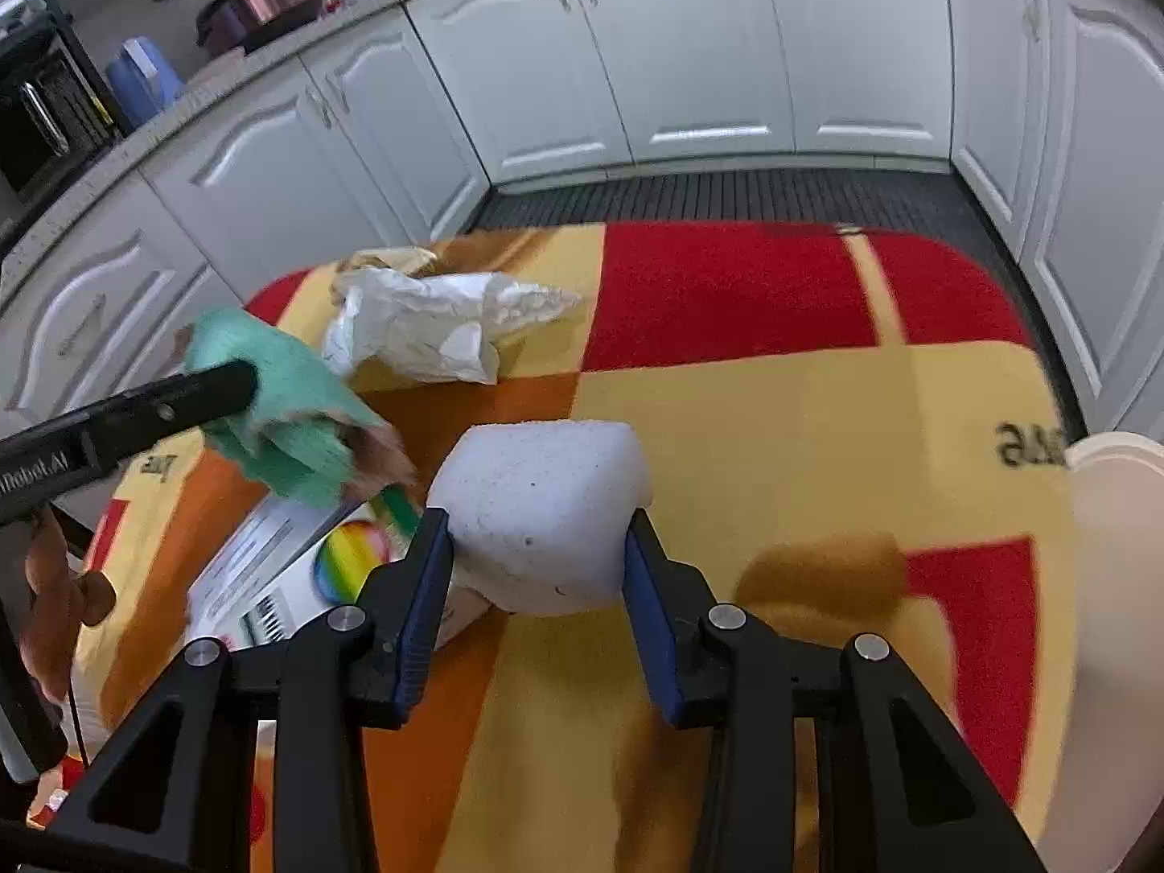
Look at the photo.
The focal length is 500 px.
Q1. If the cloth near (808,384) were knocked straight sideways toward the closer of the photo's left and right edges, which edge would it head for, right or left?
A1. right

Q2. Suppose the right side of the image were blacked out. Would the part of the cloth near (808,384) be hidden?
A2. yes

